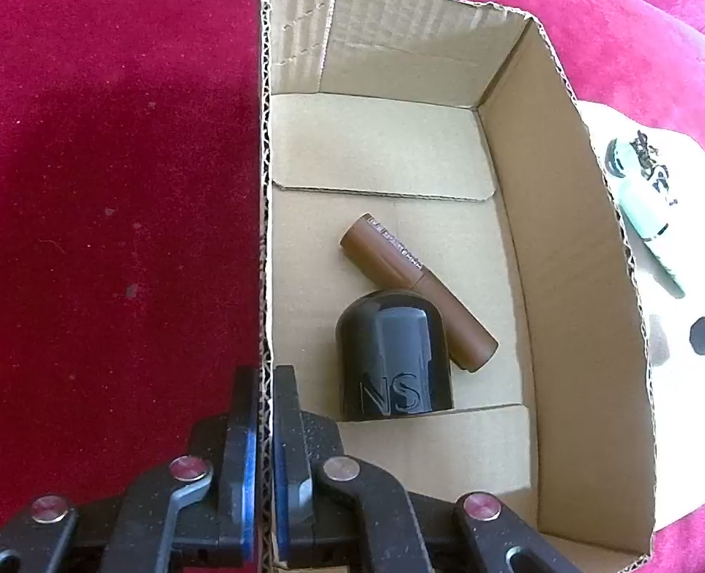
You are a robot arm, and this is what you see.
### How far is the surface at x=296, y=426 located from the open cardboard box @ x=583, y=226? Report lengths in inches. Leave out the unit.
4.9

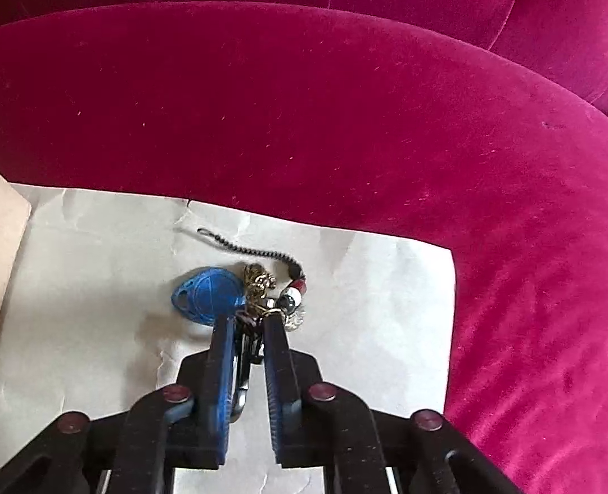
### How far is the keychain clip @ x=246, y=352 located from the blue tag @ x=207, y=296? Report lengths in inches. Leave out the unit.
1.3

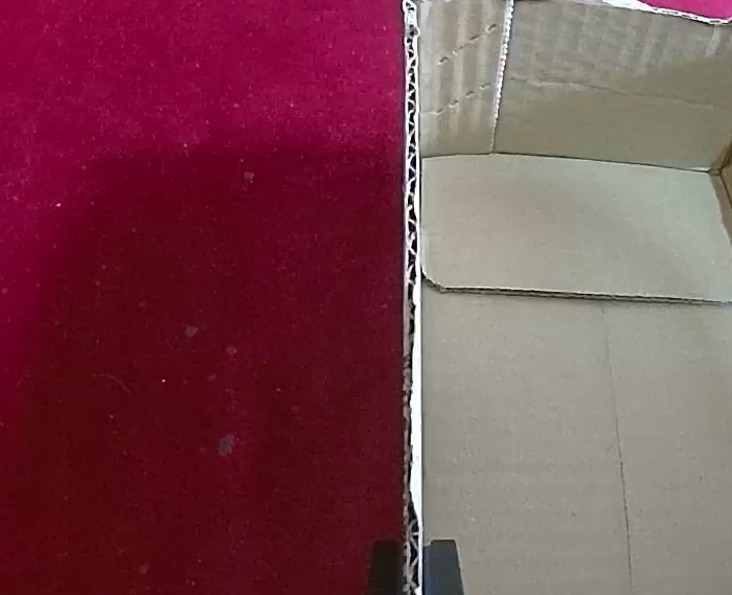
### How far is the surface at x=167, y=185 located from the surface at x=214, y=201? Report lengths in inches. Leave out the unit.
0.8

